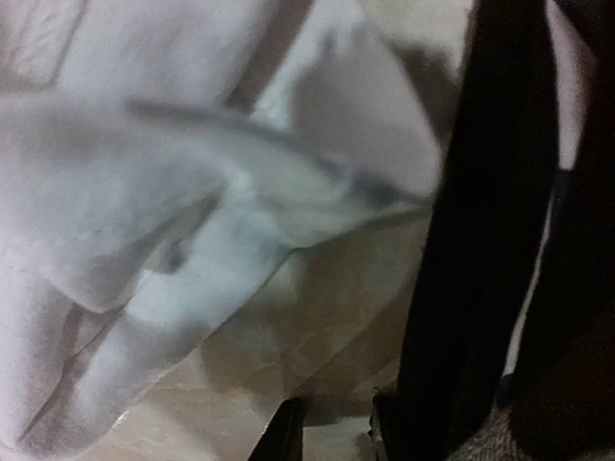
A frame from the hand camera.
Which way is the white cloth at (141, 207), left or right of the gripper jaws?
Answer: left
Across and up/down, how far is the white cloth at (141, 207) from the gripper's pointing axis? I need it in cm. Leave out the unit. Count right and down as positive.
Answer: (-4.2, -5.9)
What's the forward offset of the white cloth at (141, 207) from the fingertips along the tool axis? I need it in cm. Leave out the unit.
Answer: 0.5
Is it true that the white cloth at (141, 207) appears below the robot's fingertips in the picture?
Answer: no
